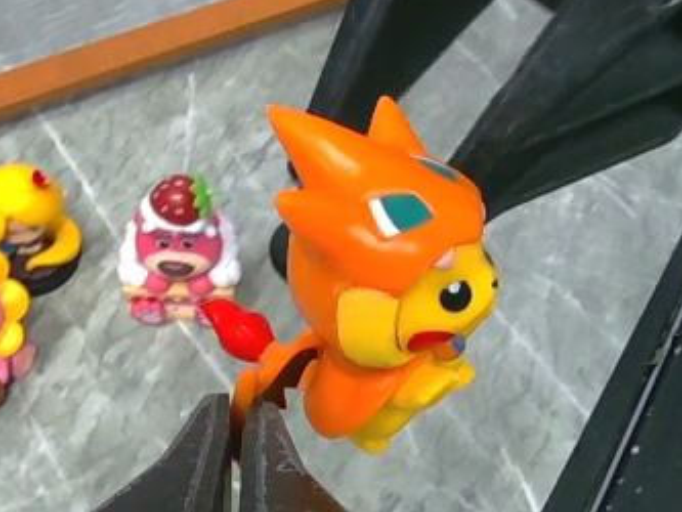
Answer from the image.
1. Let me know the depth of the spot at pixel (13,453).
About 31.5cm
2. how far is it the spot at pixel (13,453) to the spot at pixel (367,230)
About 24.6cm
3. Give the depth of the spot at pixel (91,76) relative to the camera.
About 40.9cm
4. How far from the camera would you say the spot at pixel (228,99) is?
About 43.7cm
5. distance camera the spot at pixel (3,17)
About 44.2cm
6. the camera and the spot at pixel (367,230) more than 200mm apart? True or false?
False
